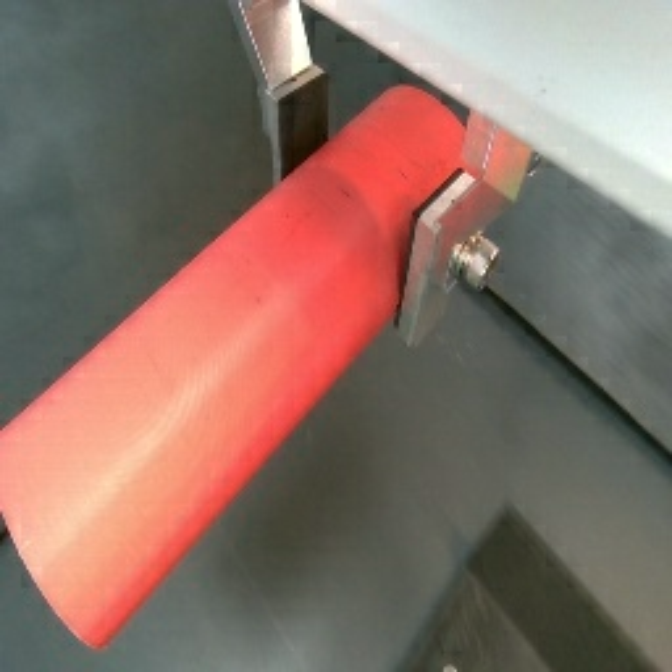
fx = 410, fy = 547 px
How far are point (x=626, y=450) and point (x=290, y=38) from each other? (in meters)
0.307 m.
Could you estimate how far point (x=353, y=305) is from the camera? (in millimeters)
125 mm.
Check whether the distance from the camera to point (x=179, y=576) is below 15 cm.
No.
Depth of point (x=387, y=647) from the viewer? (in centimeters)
23.9 cm.
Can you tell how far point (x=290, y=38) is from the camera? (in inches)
5.1 in.
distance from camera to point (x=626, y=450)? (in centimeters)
29.1 cm.
